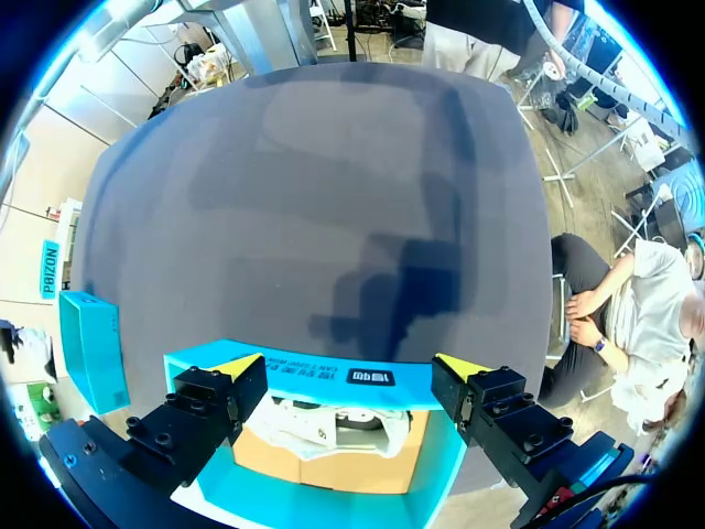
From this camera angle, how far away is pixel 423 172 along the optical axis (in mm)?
356

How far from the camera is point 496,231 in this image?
1.102 ft

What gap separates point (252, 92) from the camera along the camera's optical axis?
16.22 inches

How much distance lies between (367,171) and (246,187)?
0.723 ft

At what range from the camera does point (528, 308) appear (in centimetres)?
31.7

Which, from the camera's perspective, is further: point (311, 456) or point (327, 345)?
point (327, 345)

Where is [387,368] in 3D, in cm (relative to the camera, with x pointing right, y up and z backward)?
(5.0, -13.5, -29.6)

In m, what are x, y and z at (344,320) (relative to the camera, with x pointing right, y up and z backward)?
(-0.010, -0.074, -0.340)

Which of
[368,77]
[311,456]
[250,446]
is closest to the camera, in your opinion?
[311,456]

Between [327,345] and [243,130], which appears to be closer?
[327,345]

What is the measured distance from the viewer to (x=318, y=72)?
40.2 cm

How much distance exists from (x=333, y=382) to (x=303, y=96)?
1.743 feet

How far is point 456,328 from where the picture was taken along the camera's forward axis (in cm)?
32.5

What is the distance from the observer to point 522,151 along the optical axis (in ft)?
1.139

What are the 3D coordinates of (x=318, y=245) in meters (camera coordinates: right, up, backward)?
(-0.049, 0.038, -0.356)

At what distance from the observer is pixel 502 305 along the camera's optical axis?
0.322 m

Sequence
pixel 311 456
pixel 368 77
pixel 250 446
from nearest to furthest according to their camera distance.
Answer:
1. pixel 311 456
2. pixel 250 446
3. pixel 368 77

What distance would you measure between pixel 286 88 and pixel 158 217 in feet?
1.389

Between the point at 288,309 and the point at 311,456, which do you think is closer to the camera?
the point at 311,456

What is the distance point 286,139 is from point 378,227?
24.9 centimetres

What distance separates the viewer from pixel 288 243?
360 mm

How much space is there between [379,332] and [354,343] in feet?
0.135

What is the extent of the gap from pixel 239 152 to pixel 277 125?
94mm
